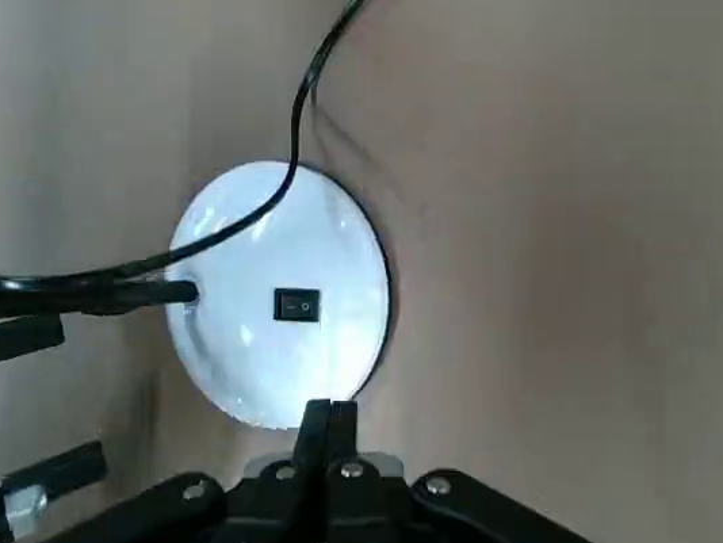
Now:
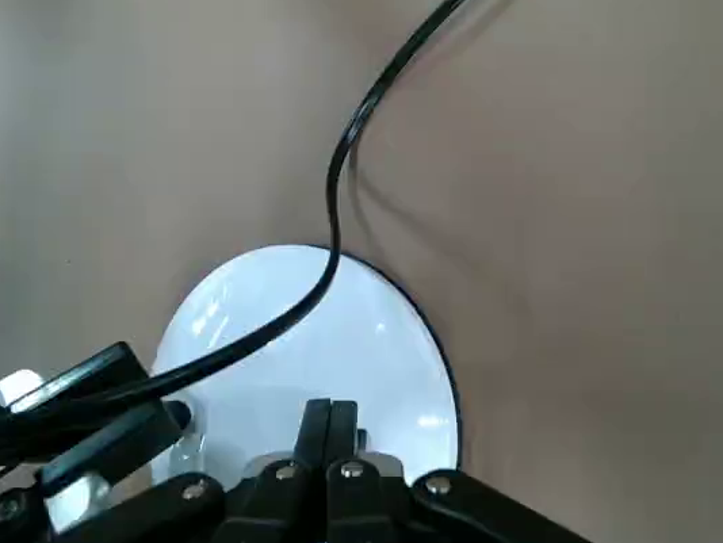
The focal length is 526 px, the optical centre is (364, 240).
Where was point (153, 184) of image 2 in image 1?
[158, 116]
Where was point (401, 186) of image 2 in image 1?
[348, 116]
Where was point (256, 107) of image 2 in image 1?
[237, 52]
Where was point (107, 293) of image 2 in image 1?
[126, 204]
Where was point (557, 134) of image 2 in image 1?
[461, 76]
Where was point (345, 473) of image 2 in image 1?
on the gripper
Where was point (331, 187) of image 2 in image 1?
[295, 119]
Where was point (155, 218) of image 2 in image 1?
[160, 144]
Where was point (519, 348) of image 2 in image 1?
[428, 236]
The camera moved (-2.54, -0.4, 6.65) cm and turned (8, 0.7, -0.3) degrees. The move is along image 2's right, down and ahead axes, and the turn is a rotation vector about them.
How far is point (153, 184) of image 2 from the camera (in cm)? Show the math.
Match in image 1: (158, 116)
Lens distortion: small
With the camera's turn undone = (158, 116) rotated by (-8, -0.7, 0.3) degrees = (156, 190)
Shift in y = 190 - 184 = 6 px, too small to triangulate
Depth ≈ 26.3 cm
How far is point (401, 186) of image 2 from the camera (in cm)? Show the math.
Match in image 1: (348, 116)
Lens distortion: small
With the camera's turn undone = (348, 116) rotated by (-8, -0.7, 0.3) degrees = (342, 191)
Shift in x = 342 - 401 = -59 px
Pixels from centre = 342 - 364 = -22 px
Depth = (focal length · move right - pixels from centre · move ahead) / shift = (526 · (-2.54) - (-22) · 6.65) / (-59) = (-1336.04 - (-146.3)) / (-59) = -1189.74 / (-59) = 20.2 cm
